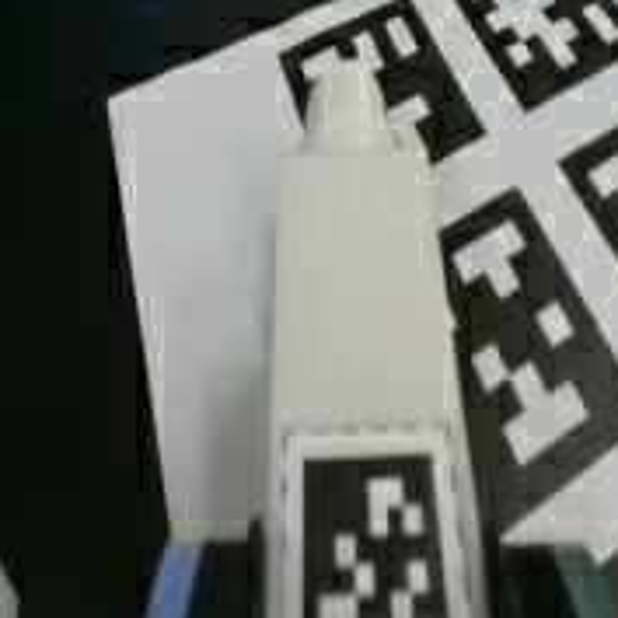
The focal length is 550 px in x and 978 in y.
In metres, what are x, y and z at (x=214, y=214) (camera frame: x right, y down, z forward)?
(-0.026, -0.015, 0.152)

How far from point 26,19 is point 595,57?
19.1cm

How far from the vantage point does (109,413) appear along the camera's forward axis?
0.128m

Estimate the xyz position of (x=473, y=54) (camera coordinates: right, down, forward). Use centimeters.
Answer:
(5.3, -4.6, 17.5)

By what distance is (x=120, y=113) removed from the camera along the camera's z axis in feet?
0.564

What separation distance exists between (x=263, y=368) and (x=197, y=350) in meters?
0.017

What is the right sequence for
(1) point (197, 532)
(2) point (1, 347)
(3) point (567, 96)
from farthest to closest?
(3) point (567, 96)
(2) point (1, 347)
(1) point (197, 532)

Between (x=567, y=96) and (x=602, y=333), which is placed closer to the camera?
(x=602, y=333)

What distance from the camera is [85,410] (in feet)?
0.423

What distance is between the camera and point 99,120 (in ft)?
0.562

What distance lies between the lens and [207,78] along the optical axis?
0.580ft

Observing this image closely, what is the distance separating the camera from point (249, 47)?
0.183m

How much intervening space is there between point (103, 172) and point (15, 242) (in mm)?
25

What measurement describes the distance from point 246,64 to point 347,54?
3.3cm

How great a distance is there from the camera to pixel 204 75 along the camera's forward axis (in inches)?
7.00

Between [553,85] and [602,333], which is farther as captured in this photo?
[553,85]

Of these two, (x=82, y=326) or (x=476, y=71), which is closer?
(x=82, y=326)

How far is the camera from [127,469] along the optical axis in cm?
12.2

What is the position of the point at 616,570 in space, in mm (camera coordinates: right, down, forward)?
(60, 29, 106)

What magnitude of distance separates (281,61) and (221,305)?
61 millimetres

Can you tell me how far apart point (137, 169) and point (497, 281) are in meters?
0.101

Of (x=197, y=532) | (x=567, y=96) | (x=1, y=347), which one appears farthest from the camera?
(x=567, y=96)

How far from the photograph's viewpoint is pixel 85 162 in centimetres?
16.4
